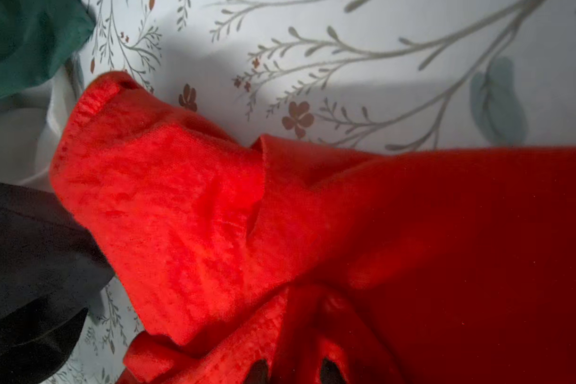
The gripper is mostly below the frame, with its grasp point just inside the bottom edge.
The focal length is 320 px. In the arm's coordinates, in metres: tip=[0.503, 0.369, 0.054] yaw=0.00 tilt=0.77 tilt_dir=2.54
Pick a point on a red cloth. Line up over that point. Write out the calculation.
Red cloth: at (525, 295)
Where the gripper would land: (290, 378)
Error right in the picture ~ 0.055 m
Error up in the picture ~ 0.029 m
Picture right, in the arm's axes = (cos(yaw), sin(yaw)) = (cos(0.00), sin(0.00)) = (1.000, 0.000)
Picture up, in the arm's axes = (-sin(yaw), cos(yaw)) = (0.000, 1.000)
Move = error right * picture right + error up * picture up = 0.055 * (1.000, 0.000) + 0.029 * (0.000, 1.000) = (0.055, 0.029) m
Target = tip + move = (0.503, 0.369) + (0.055, 0.029) = (0.558, 0.398) m
Distance to move = sqrt(0.055**2 + 0.029**2) = 0.062 m
Lined up already (within 0.02 m)? 0.062 >= 0.02, so no
